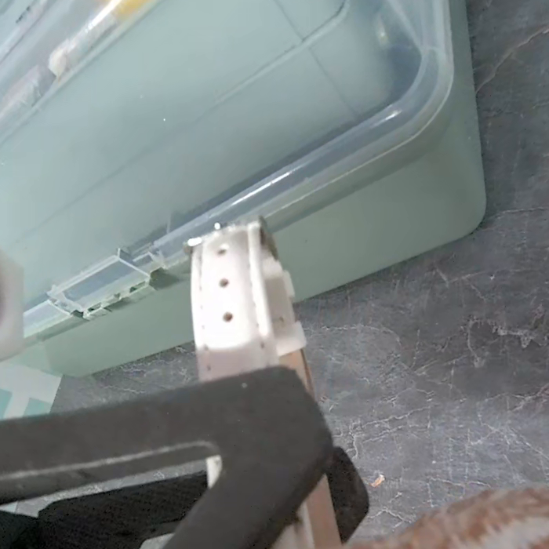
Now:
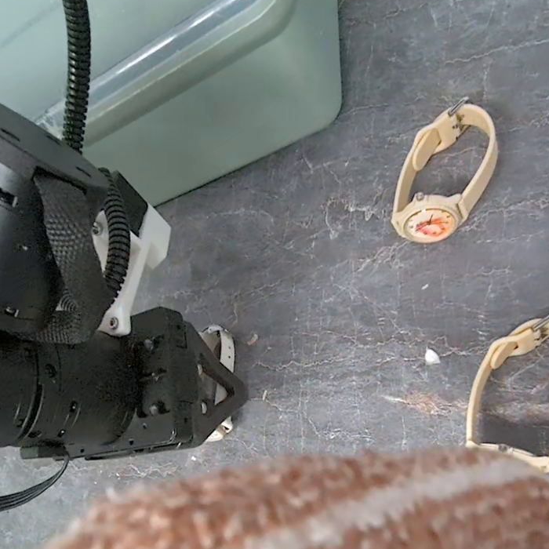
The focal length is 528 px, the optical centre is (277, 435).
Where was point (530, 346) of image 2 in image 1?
out of view
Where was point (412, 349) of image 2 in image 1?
out of view
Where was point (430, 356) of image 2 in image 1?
out of view
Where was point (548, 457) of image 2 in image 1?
out of view
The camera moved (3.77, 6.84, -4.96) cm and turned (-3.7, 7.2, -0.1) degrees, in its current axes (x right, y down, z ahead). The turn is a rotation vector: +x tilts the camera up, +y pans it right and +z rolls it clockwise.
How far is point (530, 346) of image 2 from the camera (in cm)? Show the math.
In image 1: out of view, so can't triangulate
Depth by eye ≈ 27.8 cm
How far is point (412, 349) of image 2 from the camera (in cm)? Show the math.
In image 1: out of view, so can't triangulate
Depth by eye ≈ 31.4 cm
